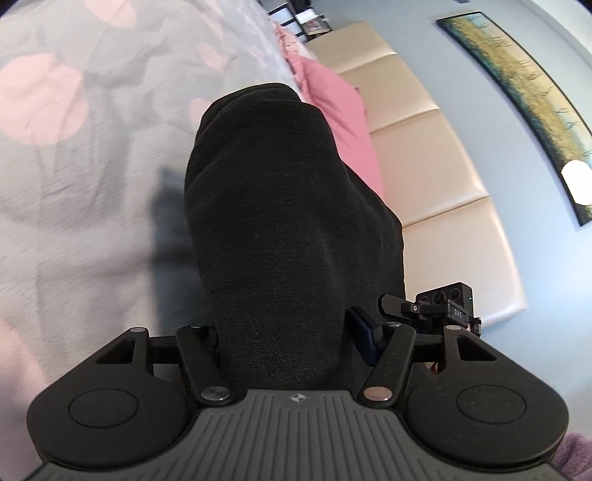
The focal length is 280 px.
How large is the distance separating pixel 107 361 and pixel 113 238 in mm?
72

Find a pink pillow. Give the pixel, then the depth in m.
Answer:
(340,111), 0.905 m

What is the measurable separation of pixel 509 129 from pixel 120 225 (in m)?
1.492

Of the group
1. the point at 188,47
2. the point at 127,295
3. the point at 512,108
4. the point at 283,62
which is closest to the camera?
the point at 127,295

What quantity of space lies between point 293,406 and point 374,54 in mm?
1704

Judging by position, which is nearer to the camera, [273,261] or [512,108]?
[273,261]

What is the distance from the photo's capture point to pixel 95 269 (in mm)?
104

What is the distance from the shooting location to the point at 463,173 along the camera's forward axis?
3.171 feet

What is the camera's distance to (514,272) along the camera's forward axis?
81.3cm

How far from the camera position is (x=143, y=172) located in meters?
0.151

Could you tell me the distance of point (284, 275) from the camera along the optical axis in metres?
0.111

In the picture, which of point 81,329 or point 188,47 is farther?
point 188,47

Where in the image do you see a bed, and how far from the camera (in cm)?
(92,229), 10.8 cm

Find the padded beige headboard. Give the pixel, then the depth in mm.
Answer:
[436,174], 1016 mm

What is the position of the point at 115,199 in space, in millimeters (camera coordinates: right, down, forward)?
(-99, -26, 126)

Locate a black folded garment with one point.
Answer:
(288, 221)

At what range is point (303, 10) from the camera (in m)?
1.400

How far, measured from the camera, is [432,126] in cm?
105.4

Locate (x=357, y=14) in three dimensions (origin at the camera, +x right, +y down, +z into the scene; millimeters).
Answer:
(452, -1746, 1488)

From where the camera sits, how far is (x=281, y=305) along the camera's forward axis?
10.7cm

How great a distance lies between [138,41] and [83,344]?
0.799ft
